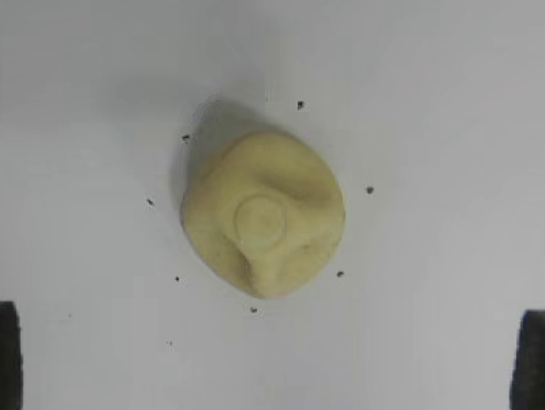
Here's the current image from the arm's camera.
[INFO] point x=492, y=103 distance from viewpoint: 266mm
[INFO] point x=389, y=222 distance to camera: 270mm
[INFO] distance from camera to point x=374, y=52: 265mm
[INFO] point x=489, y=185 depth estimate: 268mm
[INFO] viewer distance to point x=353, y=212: 270mm
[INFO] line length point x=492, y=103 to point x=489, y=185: 31mm
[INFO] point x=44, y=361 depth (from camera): 279mm
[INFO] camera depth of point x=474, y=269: 272mm
